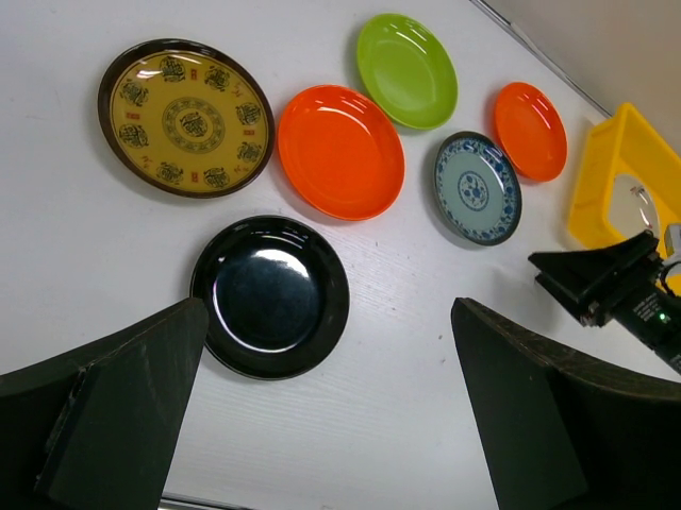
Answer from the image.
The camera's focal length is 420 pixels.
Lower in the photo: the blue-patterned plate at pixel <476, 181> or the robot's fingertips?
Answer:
The robot's fingertips are lower in the photo.
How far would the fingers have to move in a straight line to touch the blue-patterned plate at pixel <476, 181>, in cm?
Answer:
Approximately 44.8 centimetres.
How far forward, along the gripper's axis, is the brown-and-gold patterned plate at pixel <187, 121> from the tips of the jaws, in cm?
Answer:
25.5 centimetres or so.
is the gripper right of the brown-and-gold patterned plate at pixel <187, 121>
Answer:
yes
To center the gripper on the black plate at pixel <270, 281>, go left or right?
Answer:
Pretty sure it's left.
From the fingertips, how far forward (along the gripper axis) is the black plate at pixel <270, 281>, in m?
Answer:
About 0.150 metres along the axis.
